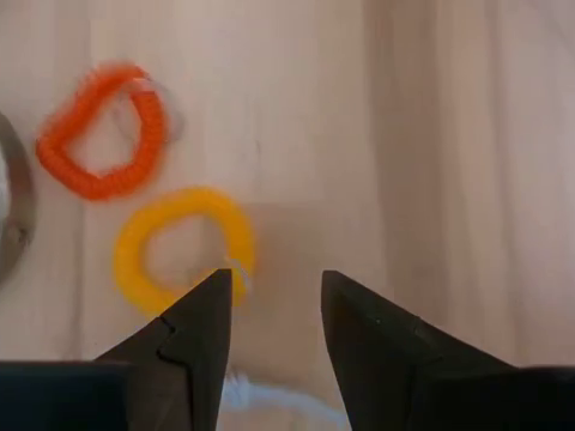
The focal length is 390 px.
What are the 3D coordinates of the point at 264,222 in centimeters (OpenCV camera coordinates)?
(-0.9, 0.3, 14.9)

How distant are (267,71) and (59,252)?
10.8 centimetres

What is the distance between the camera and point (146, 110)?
5.72 inches

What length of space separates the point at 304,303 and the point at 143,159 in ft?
0.27

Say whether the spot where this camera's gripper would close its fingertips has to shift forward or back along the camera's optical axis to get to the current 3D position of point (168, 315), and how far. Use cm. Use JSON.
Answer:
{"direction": "back", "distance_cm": 3.7}

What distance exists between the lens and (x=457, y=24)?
0.16 m

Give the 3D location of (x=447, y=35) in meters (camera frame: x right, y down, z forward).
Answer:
(0.063, -0.071, 0.160)

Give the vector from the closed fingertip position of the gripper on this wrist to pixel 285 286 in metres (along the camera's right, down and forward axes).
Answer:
(0.000, 0.008, 0.038)

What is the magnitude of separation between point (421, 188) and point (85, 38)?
0.15m

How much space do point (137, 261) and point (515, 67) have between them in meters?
0.16

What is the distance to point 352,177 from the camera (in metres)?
0.15

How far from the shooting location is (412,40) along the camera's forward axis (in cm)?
15.9

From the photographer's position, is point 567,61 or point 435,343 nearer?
point 435,343

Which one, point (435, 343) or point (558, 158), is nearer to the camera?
point (435, 343)

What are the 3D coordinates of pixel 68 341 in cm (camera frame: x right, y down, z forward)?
(-8.4, 4.9, 14.1)

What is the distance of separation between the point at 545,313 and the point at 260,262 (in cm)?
10.7

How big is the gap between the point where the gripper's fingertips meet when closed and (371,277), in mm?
52

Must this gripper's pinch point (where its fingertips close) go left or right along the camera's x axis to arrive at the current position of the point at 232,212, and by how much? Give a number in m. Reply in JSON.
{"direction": "left", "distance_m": 0.020}

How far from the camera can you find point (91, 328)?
0.14 meters

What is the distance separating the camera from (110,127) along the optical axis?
14.6 cm

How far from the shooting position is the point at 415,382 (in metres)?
0.06

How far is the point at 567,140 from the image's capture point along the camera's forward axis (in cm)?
15.9

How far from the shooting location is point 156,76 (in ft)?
0.49
